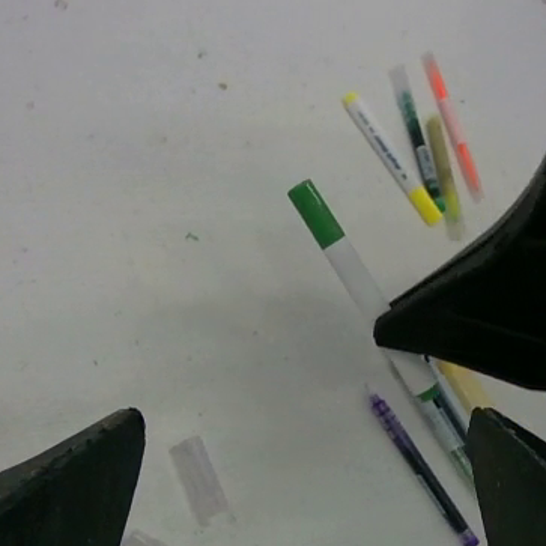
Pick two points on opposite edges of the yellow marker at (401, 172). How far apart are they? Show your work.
Physical size: about 12.4 cm
Edge pixels: (346, 94), (436, 221)
Size in pixels = sqrt((436 - 346)^2 + (221 - 94)^2) = 156 px
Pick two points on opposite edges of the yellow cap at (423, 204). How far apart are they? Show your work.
Physical size: about 3.1 cm
Edge pixels: (414, 189), (435, 222)
Size in pixels = sqrt((435 - 414)^2 + (222 - 189)^2) = 39 px
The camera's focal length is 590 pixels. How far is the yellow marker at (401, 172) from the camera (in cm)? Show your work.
Distance from the camera = focal length * physical size / size in pixels = 590 * 12.4 / 156 = 46.9 cm
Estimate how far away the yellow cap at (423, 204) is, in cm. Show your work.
Distance from the camera = focal length * physical size / size in pixels = 590 * 3.1 / 39 = 46.9 cm
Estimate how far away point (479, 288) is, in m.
0.24
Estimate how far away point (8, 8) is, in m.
0.34
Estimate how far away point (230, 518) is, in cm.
30.4
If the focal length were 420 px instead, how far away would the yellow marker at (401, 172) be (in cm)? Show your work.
Distance from the camera = focal length * physical size / size in pixels = 420 * 12.4 / 156 = 33.4 cm
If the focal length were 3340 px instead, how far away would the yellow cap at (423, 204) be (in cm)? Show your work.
Distance from the camera = focal length * physical size / size in pixels = 3340 * 3.1 / 39 = 265.5 cm
